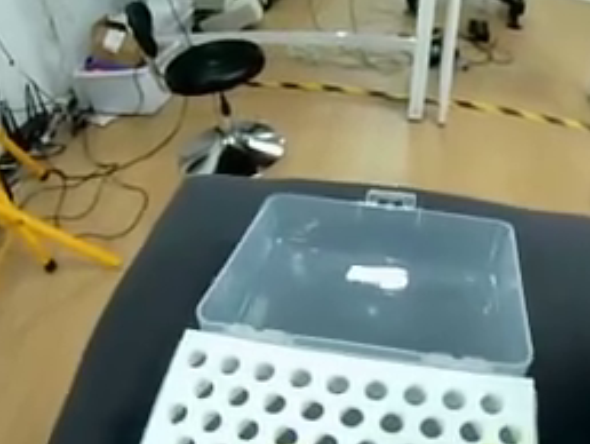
<question>Which is nearer in depth, the spot at x=405, y=129 or the spot at x=506, y=69?
1: the spot at x=506, y=69
2: the spot at x=405, y=129</question>
<answer>2</answer>
<question>I'd like the distance from the camera to the spot at x=270, y=149.
1: 3.86 m
2: 1.66 m
3: 2.53 m</question>
<answer>2</answer>
<question>distance the spot at x=405, y=129 and the spot at x=270, y=149
1: 1.47 m
2: 0.50 m
3: 0.29 m
4: 0.86 m</question>
<answer>2</answer>
<question>What distance is there between the spot at x=506, y=69 and the spot at x=309, y=49?
1: 1.50 m
2: 0.95 m</question>
<answer>2</answer>
